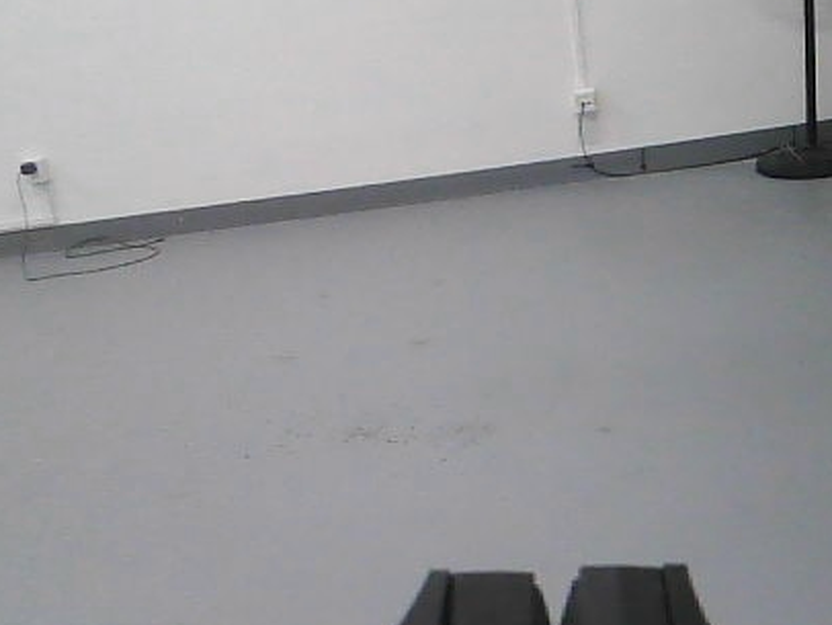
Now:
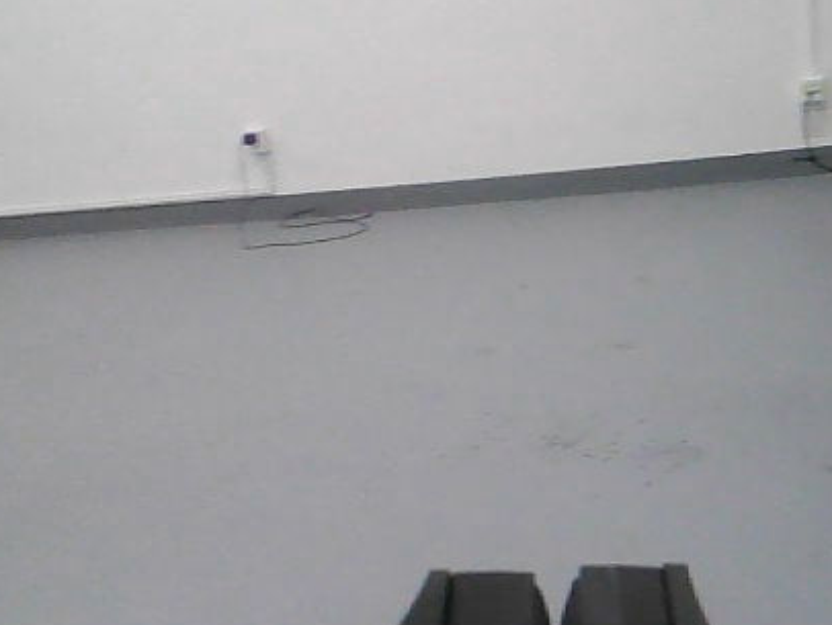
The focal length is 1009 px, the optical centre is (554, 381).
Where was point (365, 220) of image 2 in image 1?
[156, 244]
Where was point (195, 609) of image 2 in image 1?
[0, 620]
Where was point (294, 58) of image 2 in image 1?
[69, 85]
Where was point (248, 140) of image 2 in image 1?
[27, 170]
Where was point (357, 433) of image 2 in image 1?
[160, 443]
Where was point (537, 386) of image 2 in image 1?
[339, 384]
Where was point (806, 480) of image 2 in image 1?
[586, 442]
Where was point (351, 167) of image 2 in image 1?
[138, 192]
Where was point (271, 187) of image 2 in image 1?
[54, 217]
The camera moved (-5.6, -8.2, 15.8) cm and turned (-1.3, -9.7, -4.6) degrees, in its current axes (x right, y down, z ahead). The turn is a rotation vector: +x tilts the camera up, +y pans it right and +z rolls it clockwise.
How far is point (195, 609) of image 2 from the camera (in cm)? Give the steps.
Match in image 1: (0, 620)
Lens distortion: small
With the camera's turn undone = (0, 620) rotated by (1.3, 9.7, 4.6) degrees = (192, 544)
Shift in y = 544 - 609 = -65 px
Pixels from centre = 544 - 381 = 163 px
Depth = (focal length * move down - pixels from centre * move ahead) / shift = (1009 * (-8.2) - 163 * 15.8) / (-65) = (-8273.8 - 2575.4) / (-65) = -10849.2 / (-65) = 166.9 cm
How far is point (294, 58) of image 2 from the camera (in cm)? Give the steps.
Match in image 1: (69, 85)
Lens distortion: small
With the camera's turn undone = (69, 85) rotated by (1.3, 9.7, 4.6) degrees = (287, 49)
Shift in y = 49 - 58 = -9 px, too small to triangulate
Depth by eye: about 341.9 cm
